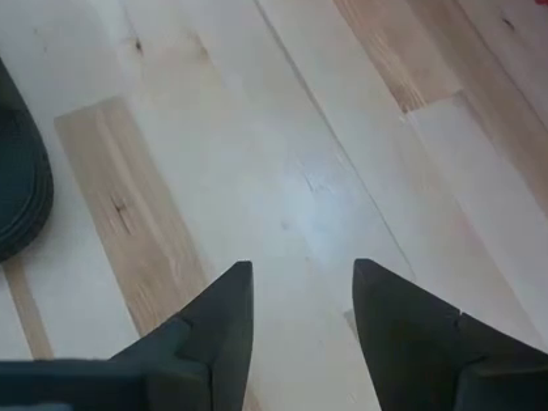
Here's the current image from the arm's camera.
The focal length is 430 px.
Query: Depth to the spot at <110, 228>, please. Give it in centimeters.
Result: Roughly 20.4 centimeters.
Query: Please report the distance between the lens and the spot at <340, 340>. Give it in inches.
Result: Roughly 8.0 inches.
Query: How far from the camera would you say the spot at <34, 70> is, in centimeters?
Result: Roughly 22.2 centimeters.
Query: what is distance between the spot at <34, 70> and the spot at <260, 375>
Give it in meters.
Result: Roughly 0.195 meters.
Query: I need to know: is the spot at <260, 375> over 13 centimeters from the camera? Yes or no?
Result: Yes.
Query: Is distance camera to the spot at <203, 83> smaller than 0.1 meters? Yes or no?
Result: No.
